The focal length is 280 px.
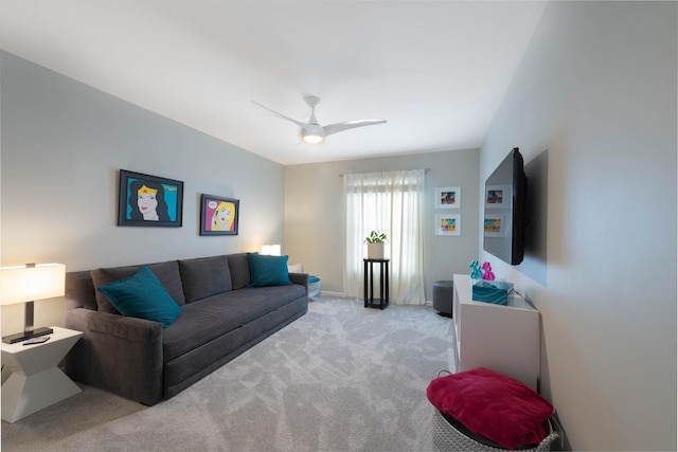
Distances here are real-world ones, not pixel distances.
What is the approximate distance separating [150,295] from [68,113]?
5.68 ft

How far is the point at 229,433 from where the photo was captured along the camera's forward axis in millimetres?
1669

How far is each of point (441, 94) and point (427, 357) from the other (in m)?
2.51

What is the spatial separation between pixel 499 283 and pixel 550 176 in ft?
2.46

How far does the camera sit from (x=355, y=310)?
13.7 ft

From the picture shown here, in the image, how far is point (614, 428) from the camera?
899 millimetres

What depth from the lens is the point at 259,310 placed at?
9.89 ft

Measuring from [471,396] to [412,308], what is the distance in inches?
122

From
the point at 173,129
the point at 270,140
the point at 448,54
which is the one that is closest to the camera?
the point at 448,54

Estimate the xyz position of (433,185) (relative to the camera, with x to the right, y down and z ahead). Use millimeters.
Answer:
(1558, -661, 4523)

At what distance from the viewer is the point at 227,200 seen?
160 inches

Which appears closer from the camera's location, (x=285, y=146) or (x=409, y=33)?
(x=409, y=33)

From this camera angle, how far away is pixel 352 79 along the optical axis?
7.66ft

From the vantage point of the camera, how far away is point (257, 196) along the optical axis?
476cm

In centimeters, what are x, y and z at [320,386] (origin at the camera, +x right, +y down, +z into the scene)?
(-15, 126, 215)

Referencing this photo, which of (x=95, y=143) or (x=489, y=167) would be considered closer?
(x=95, y=143)

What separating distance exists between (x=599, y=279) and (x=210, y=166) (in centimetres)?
407

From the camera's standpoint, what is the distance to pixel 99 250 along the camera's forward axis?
8.52ft

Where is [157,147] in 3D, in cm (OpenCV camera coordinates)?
(-205, -88, 311)

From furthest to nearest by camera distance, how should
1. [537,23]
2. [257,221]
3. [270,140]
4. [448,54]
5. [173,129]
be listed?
[257,221]
[270,140]
[173,129]
[448,54]
[537,23]

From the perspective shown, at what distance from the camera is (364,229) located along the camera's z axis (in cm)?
484

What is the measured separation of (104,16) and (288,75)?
3.84 ft

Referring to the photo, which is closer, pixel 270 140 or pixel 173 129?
pixel 173 129
